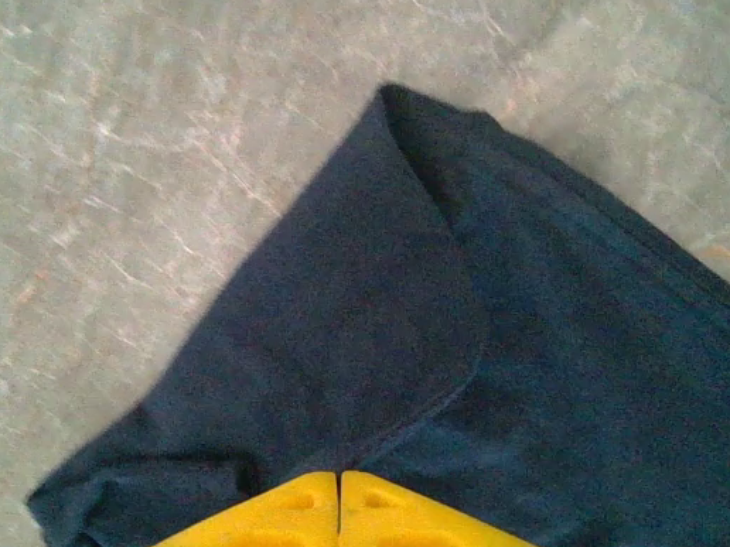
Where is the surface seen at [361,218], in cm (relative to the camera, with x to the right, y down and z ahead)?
(-0.1, -1.6, 16.1)

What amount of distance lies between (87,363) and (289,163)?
115 millimetres

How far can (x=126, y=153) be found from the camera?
186mm

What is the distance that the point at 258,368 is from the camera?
0.179 metres

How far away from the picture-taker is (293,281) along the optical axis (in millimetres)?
171

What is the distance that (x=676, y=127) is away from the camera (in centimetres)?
13.8

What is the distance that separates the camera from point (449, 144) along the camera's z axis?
15.1 cm

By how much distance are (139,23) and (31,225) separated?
0.284ft

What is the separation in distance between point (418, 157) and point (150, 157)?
0.300ft

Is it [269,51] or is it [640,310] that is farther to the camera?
[269,51]

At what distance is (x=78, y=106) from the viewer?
0.189m

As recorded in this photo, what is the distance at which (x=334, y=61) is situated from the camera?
6.29 inches

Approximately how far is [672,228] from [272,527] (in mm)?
122

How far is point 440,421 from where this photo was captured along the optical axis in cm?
16.0

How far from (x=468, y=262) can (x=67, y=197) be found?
0.146 meters

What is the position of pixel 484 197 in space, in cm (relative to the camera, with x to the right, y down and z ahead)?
(3.2, -2.0, 15.0)

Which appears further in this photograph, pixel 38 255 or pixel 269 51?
pixel 38 255

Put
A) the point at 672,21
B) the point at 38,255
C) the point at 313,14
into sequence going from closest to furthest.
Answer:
the point at 672,21 < the point at 313,14 < the point at 38,255

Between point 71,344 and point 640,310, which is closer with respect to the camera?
point 640,310

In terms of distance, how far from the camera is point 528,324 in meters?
0.152

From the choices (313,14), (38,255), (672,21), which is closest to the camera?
(672,21)

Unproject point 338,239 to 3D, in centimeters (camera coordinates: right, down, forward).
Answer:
(-0.8, -1.0, 16.4)
